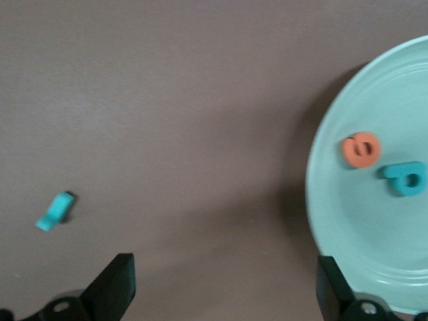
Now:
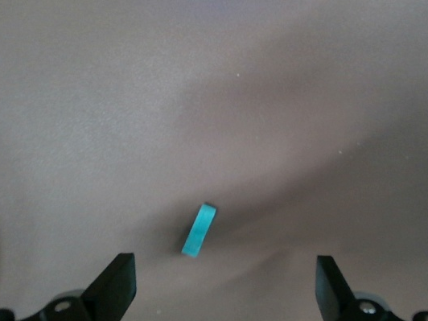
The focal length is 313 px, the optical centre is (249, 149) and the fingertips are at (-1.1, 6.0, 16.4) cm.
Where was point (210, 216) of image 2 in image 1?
[67, 201]
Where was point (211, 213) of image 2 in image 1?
[69, 199]
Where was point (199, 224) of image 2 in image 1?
[55, 206]
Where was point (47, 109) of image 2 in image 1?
out of view
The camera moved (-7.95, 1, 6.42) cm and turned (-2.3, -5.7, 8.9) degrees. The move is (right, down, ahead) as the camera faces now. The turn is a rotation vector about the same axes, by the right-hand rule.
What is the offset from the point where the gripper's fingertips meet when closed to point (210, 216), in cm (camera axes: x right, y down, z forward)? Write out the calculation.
Same point in image 1: (67, 201)
Lens distortion: small
Without the rotation = (67, 201) rotated by (2.3, 5.7, -8.9) degrees = (116, 210)
Disparity in x = 116 - 210 = -94 px
Pixels from centre = 116 - 249 = -133 px
Depth = (focal length · move right - pixels from centre · move ahead) / disparity = (313 · (-7.95) - (-133) · 6.42) / (-94) = (-2488.35 - (-853.86)) / (-94) = -1634.49 / (-94) = 17.4 cm
Right of the camera = (x - centre x) · depth / focal length = (210 - 249) · 17.4 / 313 = -2.2 cm
Down from the camera = (y - centre y) · depth / focal length = (216 - 149) · 17.4 / 313 = 3.7 cm
From the fingertips = (right, down, depth) - fingertips = (-2.2, 3.7, 17.4) - (-1.1, 6.0, 16.4) = (-1.1, -2.3, 1.0) cm
Between the fingers? no
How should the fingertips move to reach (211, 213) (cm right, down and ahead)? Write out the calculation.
Same point in image 1: (69, 199)
Lens distortion: small
Without the rotation = (69, 199) rotated by (2.3, 5.7, -8.9) degrees = (117, 207)
Disparity in x = 117 - 211 = -94 px
Pixels from centre = 117 - 249 = -132 px
Depth = (focal length · move right - pixels from centre · move ahead) / disparity = (313 · (-7.95) - (-132) · 6.42) / (-94) = (-2488.35 - (-847.44)) / (-94) = -1640.91 / (-94) = 17.5 cm
Right of the camera = (x - centre x) · depth / focal length = (211 - 249) · 17.5 / 313 = -2.1 cm
Down from the camera = (y - centre y) · depth / focal length = (213 - 149) · 17.5 / 313 = 3.6 cm
From the fingertips = (right, down, depth) - fingertips = (-2.1, 3.6, 17.5) - (-1.1, 6.0, 16.4) = (-1.0, -2.4, 1.1) cm
Between the fingers? no
